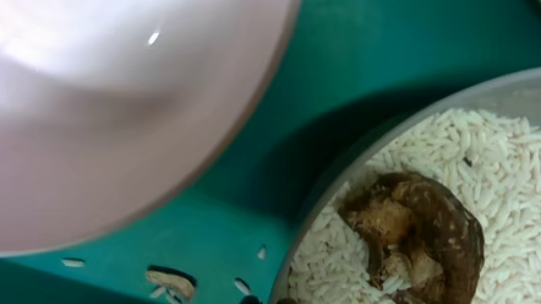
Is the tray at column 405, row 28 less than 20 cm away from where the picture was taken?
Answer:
Yes
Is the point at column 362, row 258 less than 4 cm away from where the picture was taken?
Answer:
No
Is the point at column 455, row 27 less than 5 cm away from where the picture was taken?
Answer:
No
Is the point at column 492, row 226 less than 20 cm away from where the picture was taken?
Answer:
Yes
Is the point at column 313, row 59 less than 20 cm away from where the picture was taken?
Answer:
Yes
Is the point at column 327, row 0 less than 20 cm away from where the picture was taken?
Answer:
Yes
